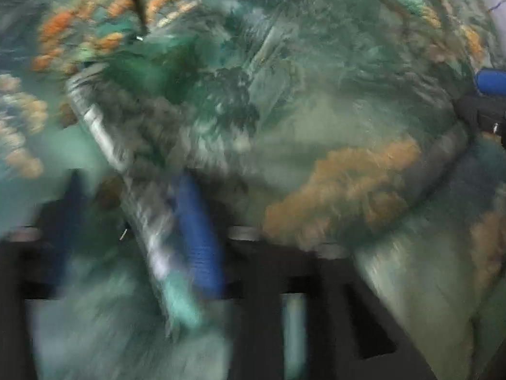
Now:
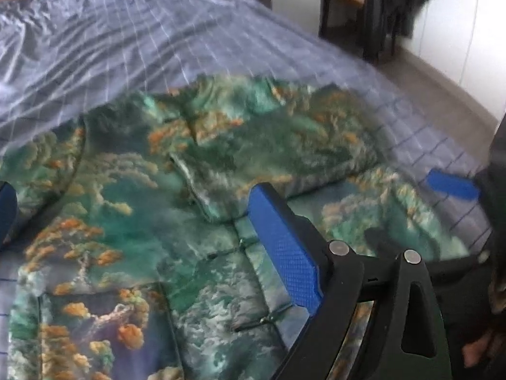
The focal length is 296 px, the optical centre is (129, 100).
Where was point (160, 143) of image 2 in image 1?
[61, 39]
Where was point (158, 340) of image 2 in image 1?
out of view
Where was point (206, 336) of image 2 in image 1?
out of view
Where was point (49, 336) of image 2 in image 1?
out of view
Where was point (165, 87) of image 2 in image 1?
out of view
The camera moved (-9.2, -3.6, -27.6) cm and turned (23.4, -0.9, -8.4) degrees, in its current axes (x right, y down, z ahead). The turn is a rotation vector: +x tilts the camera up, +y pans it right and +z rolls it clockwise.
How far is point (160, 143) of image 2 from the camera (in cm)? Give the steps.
Same point in image 1: (61, 39)
Lens distortion: small
With the camera's turn undone = (61, 39) rotated by (-23.4, 0.9, 8.4) degrees = (67, 152)
Shift in x = 67 - 160 = -93 px
Pixels from centre = 67 - 129 = -62 px
Depth = (focal length * move right - pixels from centre * move ahead) / shift = (296 * (-9.2) - (-62) * (-27.6)) / (-93) = (-2723.2 - 1711.2) / (-93) = -4434.4 / (-93) = 47.7 cm
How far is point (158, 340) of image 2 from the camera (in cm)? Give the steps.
Same point in image 1: out of view, so can't triangulate
Depth ~ 20.9 cm
